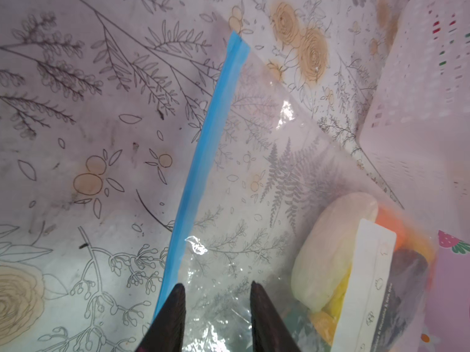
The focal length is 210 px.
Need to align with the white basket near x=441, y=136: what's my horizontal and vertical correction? Right by 18.7 cm, up by 3.9 cm
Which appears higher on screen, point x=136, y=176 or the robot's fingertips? Point x=136, y=176
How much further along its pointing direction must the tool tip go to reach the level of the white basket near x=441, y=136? 10.4 cm
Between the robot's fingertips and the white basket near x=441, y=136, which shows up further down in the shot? The robot's fingertips
